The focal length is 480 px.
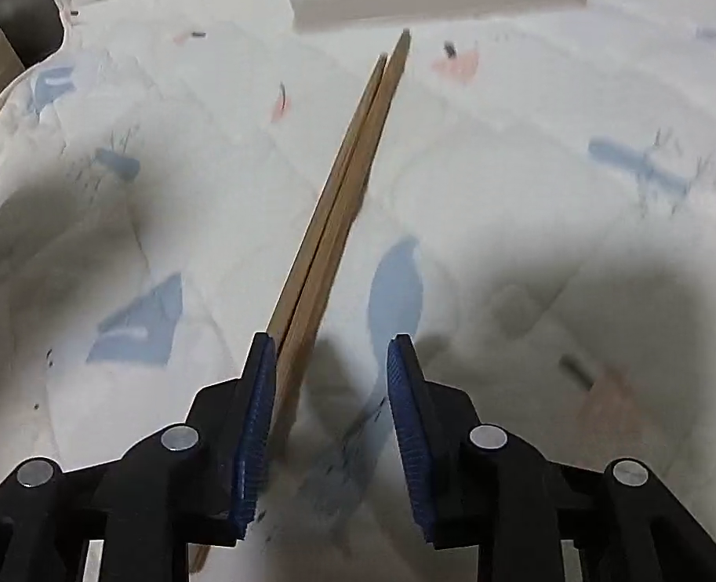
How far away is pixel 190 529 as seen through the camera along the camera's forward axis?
6.9 cm

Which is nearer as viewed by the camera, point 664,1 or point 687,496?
point 687,496

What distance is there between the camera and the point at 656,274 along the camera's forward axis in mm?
142

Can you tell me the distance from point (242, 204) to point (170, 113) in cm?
10.1

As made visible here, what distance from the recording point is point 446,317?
0.152 meters

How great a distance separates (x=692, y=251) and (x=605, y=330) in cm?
5.0

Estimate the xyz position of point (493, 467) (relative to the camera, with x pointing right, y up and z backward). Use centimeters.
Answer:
(2.3, -3.0, -7.7)

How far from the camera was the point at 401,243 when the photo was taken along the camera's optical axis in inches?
6.70

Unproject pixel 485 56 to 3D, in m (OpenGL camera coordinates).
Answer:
(0.067, 0.118, -0.222)

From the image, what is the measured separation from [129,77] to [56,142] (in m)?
0.070

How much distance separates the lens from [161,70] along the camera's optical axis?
0.921ft

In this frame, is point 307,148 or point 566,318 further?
point 307,148

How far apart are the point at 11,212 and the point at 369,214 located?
21.8 cm

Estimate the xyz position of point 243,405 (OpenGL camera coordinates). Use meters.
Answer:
(-0.023, -0.024, -0.095)

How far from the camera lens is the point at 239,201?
199mm

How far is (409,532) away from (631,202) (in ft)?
0.450

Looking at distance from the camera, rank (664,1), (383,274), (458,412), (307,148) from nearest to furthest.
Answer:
(458,412)
(383,274)
(307,148)
(664,1)

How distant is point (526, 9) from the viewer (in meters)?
0.243

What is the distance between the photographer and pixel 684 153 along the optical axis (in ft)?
0.544

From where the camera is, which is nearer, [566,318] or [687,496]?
[687,496]

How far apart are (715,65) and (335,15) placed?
23.2 centimetres

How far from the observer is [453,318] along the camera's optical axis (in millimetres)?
151

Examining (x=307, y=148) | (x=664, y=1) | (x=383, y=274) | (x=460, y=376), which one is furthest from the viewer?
(x=664, y=1)
